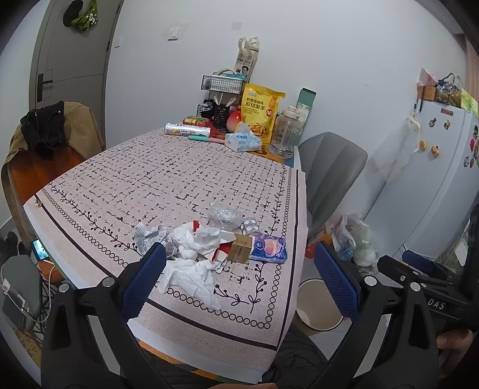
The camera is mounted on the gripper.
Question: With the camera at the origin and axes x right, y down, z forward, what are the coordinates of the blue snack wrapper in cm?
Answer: (5.7, 10.4, 33.2)

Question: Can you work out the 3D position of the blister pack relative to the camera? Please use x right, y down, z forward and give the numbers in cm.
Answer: (2.2, 6.7, 35.9)

